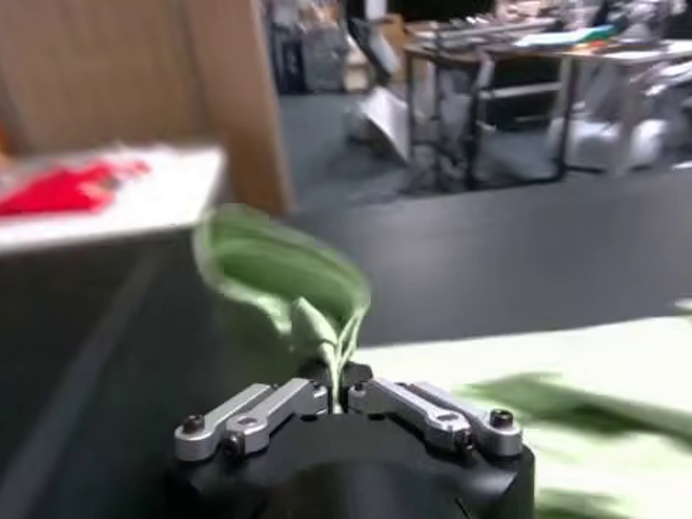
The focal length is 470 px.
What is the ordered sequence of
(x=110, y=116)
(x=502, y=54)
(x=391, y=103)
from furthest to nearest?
(x=391, y=103)
(x=502, y=54)
(x=110, y=116)

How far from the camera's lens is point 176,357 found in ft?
1.286

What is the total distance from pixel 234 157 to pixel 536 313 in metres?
0.988

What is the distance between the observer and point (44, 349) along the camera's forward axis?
1.365ft

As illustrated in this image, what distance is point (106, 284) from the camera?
51.5 centimetres

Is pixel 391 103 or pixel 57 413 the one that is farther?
pixel 391 103

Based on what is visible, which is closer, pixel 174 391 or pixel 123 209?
pixel 174 391

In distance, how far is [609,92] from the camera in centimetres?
291.9

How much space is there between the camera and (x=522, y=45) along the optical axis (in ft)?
6.256

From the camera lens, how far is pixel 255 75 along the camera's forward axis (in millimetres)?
962

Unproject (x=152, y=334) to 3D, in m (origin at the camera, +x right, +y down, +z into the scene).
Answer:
(-0.182, 0.071, 0.424)

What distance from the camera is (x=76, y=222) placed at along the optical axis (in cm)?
70.1

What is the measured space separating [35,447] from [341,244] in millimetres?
357

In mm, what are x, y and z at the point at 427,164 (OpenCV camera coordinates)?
(558, -658, 3249)

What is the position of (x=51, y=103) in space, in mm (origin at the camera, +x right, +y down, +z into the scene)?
(-806, -426, 1206)

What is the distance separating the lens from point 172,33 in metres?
1.246

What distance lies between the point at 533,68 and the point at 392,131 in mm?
1448

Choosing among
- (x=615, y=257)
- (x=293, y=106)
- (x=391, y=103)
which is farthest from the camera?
(x=293, y=106)

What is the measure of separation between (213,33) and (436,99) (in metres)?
1.472

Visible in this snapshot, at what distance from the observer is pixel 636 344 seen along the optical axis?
13.84 inches

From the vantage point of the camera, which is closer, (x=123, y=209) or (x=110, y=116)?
(x=123, y=209)

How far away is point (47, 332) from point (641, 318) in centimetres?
54.6

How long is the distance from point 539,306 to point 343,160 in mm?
3209
